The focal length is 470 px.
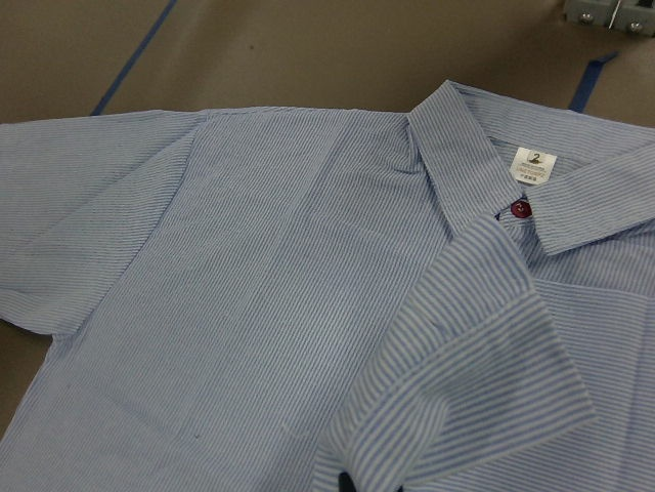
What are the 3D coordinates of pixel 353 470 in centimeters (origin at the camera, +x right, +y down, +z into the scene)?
(0.7, 6.8, 14.1)

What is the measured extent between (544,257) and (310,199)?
0.17 m

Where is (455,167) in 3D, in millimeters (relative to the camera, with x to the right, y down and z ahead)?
(90, -54, 335)

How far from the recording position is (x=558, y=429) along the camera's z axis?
14.6 cm

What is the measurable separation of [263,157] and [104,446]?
0.24m

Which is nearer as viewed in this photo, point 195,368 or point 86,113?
point 195,368

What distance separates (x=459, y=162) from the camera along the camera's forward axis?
13.22 inches

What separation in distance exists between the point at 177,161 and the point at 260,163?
75 millimetres

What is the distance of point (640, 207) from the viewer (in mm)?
290

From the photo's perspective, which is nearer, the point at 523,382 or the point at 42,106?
the point at 523,382

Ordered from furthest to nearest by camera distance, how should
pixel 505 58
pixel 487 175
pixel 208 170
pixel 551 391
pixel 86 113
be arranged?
pixel 86 113 > pixel 208 170 > pixel 505 58 > pixel 487 175 > pixel 551 391

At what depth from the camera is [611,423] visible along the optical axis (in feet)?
0.85

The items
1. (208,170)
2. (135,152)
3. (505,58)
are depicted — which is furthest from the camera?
(135,152)

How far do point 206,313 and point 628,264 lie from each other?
0.28 metres

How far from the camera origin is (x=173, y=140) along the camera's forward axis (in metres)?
0.42

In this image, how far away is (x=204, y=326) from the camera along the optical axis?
344 millimetres

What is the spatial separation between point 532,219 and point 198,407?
25.7 centimetres

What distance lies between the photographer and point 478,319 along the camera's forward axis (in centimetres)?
15.0

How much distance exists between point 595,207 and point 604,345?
0.09 metres

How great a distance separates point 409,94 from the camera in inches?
14.64

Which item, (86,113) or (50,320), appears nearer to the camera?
(50,320)

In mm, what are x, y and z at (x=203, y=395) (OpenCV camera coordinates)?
(-86, 103, 325)

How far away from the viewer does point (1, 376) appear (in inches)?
14.71
